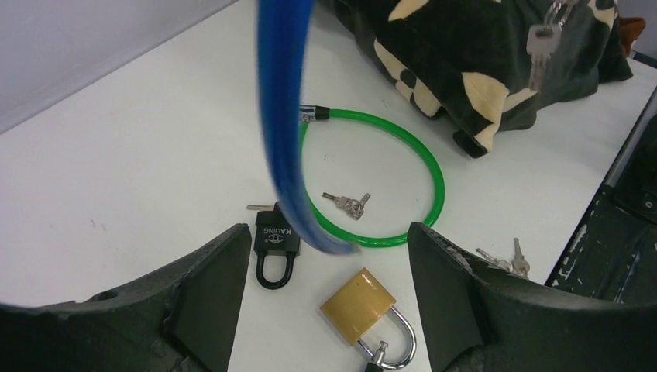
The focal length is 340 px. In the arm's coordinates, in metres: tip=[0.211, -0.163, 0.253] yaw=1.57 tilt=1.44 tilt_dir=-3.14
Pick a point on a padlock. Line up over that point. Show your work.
Padlock: pixel (361, 302)
Spot straight below the gripper: (337, 322)
Gap right in the image ≈ 0.026 m
Gap up in the image ≈ 0.019 m
Image right, in the arm's axes = (cos(yaw), sin(yaw)) = (cos(1.57), sin(1.57)) = (0.001, 1.000)
Image up, in the arm's axes = (-sin(yaw), cos(yaw)) = (-1.000, 0.001)
Move = gap right × image right + gap up × image up = 0.026 × (0.001, 1.000) + 0.019 × (-1.000, 0.001) = (-0.019, 0.026) m
Target = tip + move = (0.211, -0.163) + (-0.019, 0.026) = (0.192, -0.137) m
Distance to move = √((-0.019)² + 0.026²) = 0.032 m
Already lined up (within 0.02 m)? 0.032 ≥ 0.02, so no
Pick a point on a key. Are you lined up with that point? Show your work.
Key: pixel (544, 38)
Spot straight below the gripper: (337, 322)
Gap right in the image ≈ 0.255 m
Gap up in the image ≈ 0.297 m
Image right, in the arm's axes = (cos(yaw), sin(yaw)) = (cos(1.57), sin(1.57)) = (0.001, 1.000)
Image up, in the arm's axes = (-sin(yaw), cos(yaw)) = (-1.000, 0.001)
Move = gap right × image right + gap up × image up = 0.255 × (0.001, 1.000) + 0.297 × (-1.000, 0.001) = (-0.297, 0.255) m
Target = tip + move = (0.211, -0.163) + (-0.297, 0.255) = (-0.086, 0.092) m
Distance to move = √((-0.297)² + 0.255²) = 0.391 m
Lined up (within 0.02 m)? 0.391 ≥ 0.02, so no
